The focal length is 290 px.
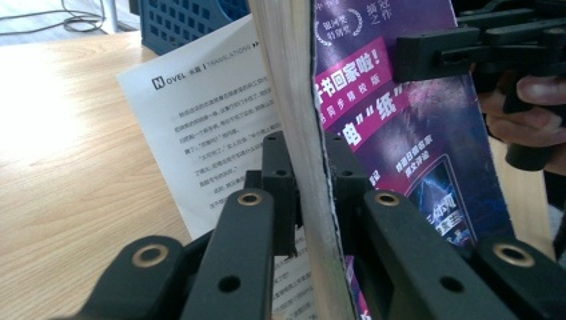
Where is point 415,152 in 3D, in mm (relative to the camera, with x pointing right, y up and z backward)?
(74, 4, -161)

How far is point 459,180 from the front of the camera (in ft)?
0.564

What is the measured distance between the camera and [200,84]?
0.477ft

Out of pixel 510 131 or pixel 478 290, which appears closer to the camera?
pixel 478 290

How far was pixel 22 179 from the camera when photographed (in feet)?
0.690

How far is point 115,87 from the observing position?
32.4 centimetres

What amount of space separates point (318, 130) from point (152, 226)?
0.174 meters

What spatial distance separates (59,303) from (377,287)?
0.583ft

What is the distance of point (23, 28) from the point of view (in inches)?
61.99

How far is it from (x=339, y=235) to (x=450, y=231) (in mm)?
130

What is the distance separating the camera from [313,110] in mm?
75

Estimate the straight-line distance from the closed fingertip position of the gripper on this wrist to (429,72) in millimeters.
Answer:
94

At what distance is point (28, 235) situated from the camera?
18.2cm

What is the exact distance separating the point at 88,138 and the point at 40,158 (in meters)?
0.039

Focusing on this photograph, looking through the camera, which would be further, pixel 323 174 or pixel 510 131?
pixel 510 131

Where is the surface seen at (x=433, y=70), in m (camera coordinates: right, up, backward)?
(0.079, 0.048, -0.151)

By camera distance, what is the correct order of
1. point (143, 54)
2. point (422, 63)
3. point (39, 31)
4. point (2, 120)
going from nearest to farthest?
point (422, 63) → point (2, 120) → point (143, 54) → point (39, 31)

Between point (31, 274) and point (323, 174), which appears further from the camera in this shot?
point (31, 274)

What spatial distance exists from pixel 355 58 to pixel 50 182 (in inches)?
9.10

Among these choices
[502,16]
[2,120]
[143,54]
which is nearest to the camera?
[502,16]

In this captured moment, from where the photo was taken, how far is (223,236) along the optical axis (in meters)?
0.063

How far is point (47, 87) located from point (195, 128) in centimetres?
25.4

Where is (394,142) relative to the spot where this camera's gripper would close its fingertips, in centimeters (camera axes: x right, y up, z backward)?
(4.9, 1.7, -3.9)

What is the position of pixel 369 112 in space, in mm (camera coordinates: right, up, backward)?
(43, 24, -144)

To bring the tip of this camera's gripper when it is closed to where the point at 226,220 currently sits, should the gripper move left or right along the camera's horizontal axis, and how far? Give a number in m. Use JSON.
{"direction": "left", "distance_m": 0.023}

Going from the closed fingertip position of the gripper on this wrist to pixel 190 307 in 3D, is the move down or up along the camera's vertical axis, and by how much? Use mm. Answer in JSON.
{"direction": "down", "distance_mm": 16}

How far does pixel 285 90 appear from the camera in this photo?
0.248 feet
